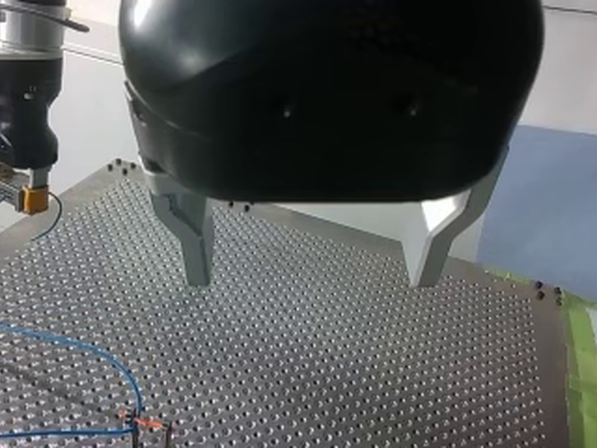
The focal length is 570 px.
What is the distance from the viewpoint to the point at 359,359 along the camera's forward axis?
71.6 centimetres

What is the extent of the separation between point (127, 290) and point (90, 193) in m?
0.271

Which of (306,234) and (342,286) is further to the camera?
(306,234)

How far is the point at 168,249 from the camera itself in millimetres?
845

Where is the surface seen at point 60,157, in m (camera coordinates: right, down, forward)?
(-0.719, -0.201, 1.686)

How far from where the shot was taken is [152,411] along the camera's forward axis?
0.589 meters

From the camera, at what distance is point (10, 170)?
61.4 centimetres

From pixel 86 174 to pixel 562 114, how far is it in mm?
1292

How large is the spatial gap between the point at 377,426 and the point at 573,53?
1.015 meters

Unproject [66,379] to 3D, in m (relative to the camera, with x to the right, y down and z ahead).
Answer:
(-0.253, 0.170, 0.603)

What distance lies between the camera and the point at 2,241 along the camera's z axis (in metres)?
0.789

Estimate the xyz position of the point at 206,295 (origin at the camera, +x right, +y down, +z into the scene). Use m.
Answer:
(-0.126, 0.098, 0.769)

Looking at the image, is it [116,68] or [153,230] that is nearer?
[153,230]

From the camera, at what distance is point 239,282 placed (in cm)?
80.7

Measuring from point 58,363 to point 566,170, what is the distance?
1066 millimetres

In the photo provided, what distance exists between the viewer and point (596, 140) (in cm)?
126.1

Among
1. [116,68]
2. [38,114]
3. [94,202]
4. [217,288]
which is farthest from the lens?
[116,68]

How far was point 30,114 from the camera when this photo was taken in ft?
1.929

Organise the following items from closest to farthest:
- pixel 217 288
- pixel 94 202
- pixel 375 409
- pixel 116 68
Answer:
pixel 375 409 → pixel 217 288 → pixel 94 202 → pixel 116 68

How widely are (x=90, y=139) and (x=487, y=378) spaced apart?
130.8 cm

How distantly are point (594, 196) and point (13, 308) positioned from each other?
3.572 ft

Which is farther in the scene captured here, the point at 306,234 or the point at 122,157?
the point at 122,157

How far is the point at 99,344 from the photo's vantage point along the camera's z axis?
2.154ft
